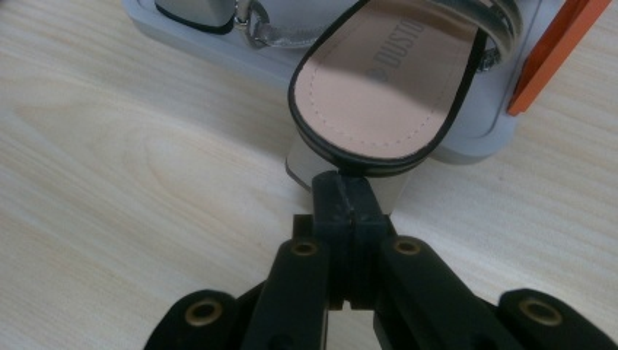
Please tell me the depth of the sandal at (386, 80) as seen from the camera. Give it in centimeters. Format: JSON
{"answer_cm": 10}

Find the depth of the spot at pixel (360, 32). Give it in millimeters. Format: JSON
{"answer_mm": 111}

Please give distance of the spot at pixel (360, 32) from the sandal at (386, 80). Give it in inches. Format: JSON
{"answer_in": 1}

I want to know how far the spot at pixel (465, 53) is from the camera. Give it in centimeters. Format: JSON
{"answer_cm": 11}

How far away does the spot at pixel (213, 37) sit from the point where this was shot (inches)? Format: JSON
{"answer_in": 7}

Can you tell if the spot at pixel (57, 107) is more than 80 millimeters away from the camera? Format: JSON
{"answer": true}

